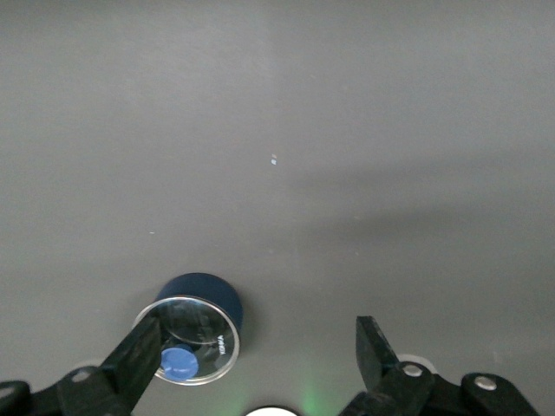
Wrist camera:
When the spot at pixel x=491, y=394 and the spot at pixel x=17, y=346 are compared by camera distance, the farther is the spot at pixel x=17, y=346.
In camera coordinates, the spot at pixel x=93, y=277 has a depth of 59.6 cm.
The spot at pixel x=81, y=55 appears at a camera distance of 48.0 cm.
